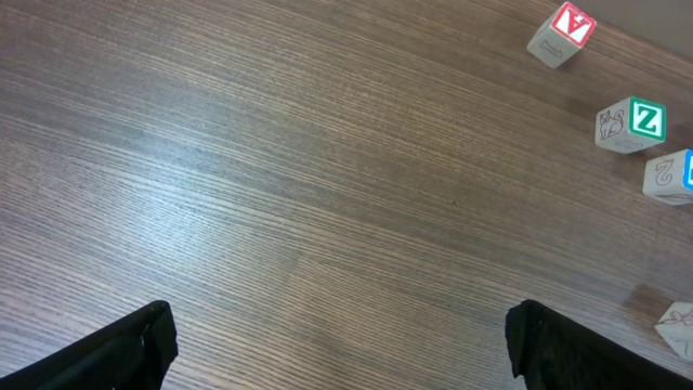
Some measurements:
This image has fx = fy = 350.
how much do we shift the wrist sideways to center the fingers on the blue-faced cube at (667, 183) 239 mm right
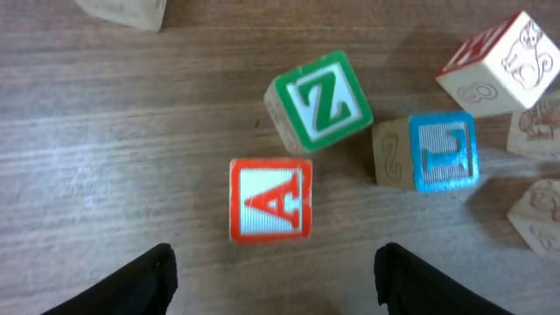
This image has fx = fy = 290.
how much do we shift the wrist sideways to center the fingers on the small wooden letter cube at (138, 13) 56 mm left
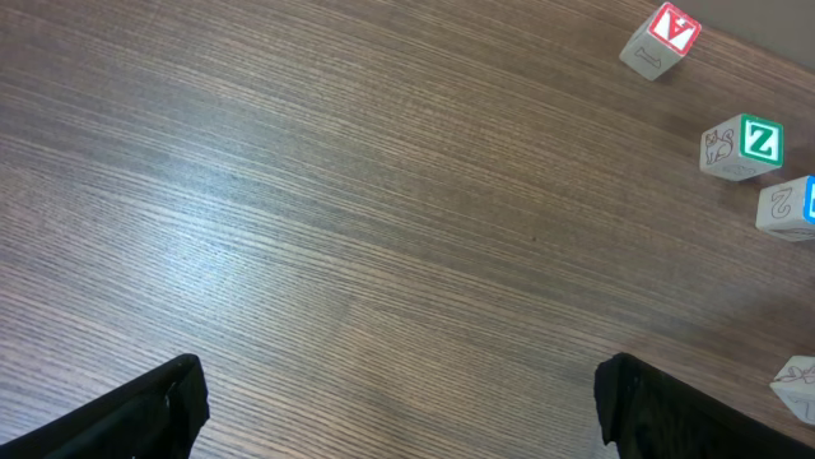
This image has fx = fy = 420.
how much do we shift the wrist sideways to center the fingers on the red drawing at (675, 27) 173 mm right
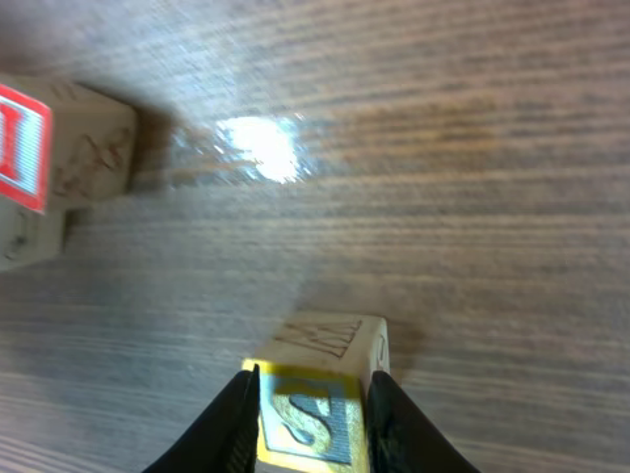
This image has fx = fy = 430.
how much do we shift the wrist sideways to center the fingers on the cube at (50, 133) 66 mm left
